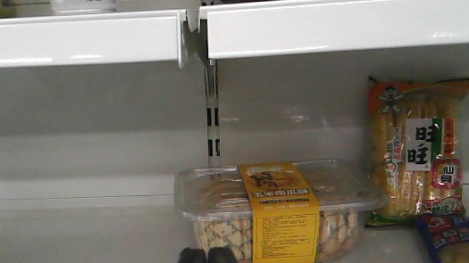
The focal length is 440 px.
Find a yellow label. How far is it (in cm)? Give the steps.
Position in the image: (283, 201)
Endpoints: (253, 218), (319, 209)
Span in the image = √((319 - 253)² + (218 - 209)²) = 67 px
Actual span ≈ 7.1 cm
Distance from the camera = focal length × actual span / span in the image = 440 × 7.1 / 67 = 46.6 cm
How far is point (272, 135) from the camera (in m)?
0.67
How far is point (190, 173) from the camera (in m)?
0.61
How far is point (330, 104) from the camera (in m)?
0.65
